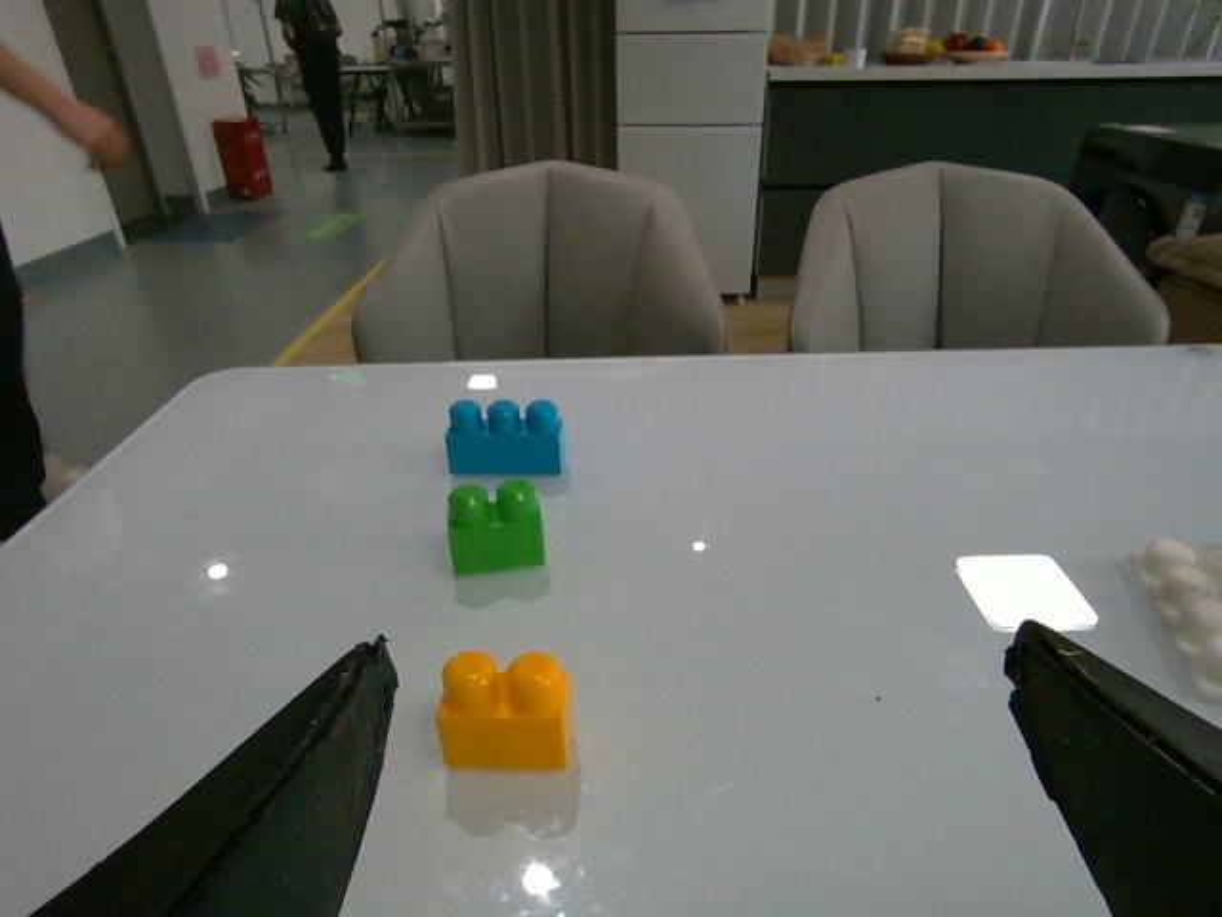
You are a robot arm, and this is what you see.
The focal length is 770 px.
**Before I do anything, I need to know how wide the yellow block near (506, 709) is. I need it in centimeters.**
6.4 centimeters

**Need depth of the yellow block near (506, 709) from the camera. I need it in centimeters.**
36.8 centimeters

